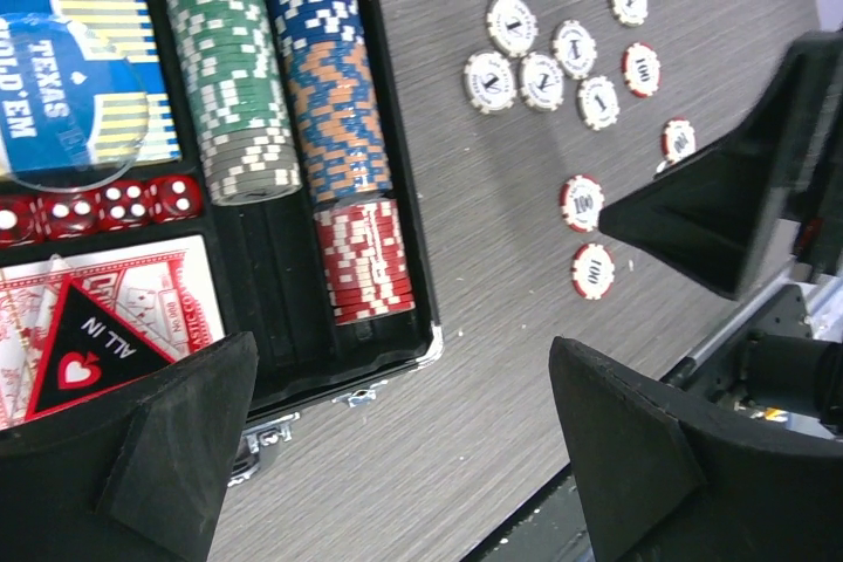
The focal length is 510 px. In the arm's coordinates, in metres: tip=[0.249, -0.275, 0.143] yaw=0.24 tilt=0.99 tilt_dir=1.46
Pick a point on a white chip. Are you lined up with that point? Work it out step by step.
White chip: pixel (573, 46)
Spot straight below the gripper: (292, 324)
Error right in the picture ≈ 0.192 m
Error up in the picture ≈ 0.186 m
Picture right, in the arm's axes = (cos(yaw), sin(yaw)) = (cos(0.24), sin(0.24)) = (0.971, 0.238)
Picture up, in the arm's axes = (-sin(yaw), cos(yaw)) = (-0.238, 0.971)
Move = error right × picture right + error up × picture up = 0.192 × (0.971, 0.238) + 0.186 × (-0.238, 0.971) = (0.142, 0.226) m
New position = tip + move = (0.249, -0.275) + (0.142, 0.226) = (0.391, -0.049) m
Distance to move = √(0.142² + 0.226²) = 0.267 m
Lined up (within 0.02 m)? 0.267 ≥ 0.02, so no
